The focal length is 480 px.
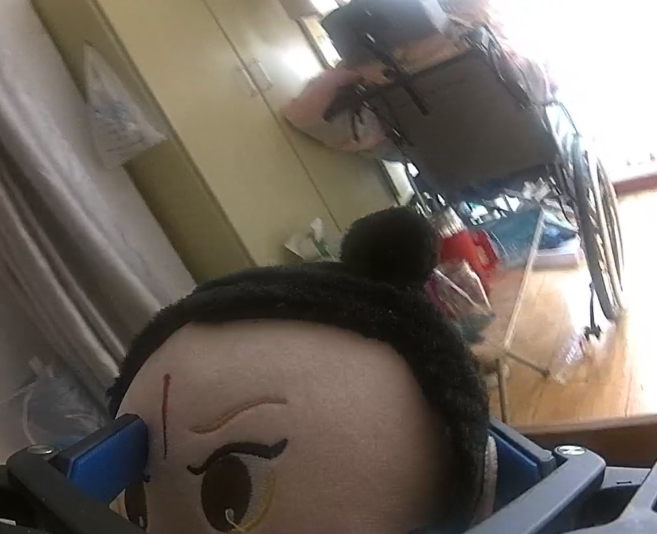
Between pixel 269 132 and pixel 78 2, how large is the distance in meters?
0.681

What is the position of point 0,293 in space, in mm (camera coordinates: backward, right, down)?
(-1088, -857, 56)

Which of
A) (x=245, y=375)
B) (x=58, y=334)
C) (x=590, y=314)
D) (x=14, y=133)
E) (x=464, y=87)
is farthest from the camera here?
(x=590, y=314)

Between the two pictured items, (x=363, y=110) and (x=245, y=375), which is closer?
(x=245, y=375)

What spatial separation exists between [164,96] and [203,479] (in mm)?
1235

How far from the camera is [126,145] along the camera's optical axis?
1180 mm

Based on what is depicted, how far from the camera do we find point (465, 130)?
1.290 m

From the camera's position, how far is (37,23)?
1.122 meters

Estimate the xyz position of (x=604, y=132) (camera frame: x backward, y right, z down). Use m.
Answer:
(-2.023, 1.310, -0.655)

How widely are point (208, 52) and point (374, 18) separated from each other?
51.5 centimetres

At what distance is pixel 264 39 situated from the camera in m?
1.453

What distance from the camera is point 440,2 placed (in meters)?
1.062

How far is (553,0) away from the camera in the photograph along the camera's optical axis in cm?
178.1

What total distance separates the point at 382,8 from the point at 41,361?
1193 mm

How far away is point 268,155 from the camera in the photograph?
1.397 metres

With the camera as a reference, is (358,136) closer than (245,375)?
No

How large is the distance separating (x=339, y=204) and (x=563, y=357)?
859 millimetres

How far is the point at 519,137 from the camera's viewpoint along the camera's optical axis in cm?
126.2

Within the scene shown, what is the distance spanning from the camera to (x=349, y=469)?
9.1 cm

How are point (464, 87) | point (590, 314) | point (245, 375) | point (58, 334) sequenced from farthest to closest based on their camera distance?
point (590, 314) → point (464, 87) → point (58, 334) → point (245, 375)

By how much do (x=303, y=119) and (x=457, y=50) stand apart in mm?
511

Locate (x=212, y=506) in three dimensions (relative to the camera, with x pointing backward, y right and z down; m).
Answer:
(-0.096, -0.025, 0.052)

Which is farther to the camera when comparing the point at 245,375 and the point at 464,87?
the point at 464,87
